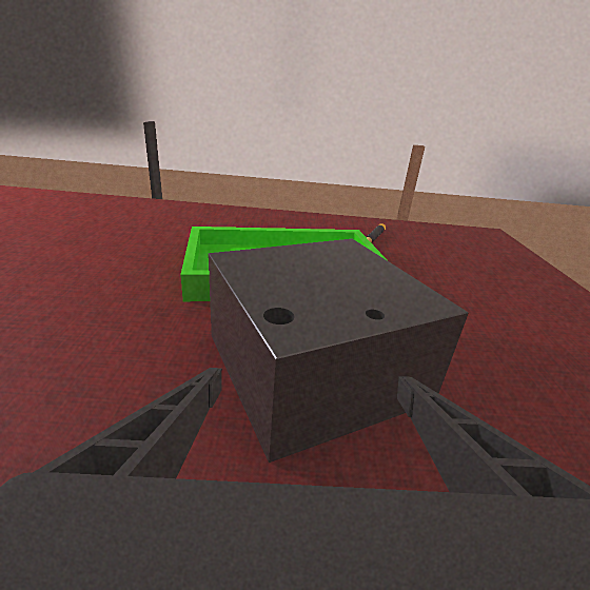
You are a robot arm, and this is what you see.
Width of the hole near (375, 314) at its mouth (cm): 1.0cm
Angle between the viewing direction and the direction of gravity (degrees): 61°
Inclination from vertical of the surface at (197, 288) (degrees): 0°
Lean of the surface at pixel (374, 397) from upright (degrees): 0°
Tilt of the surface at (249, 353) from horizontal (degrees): 90°
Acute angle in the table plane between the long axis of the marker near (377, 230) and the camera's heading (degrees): 24°
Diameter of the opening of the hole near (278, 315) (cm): 1.6cm
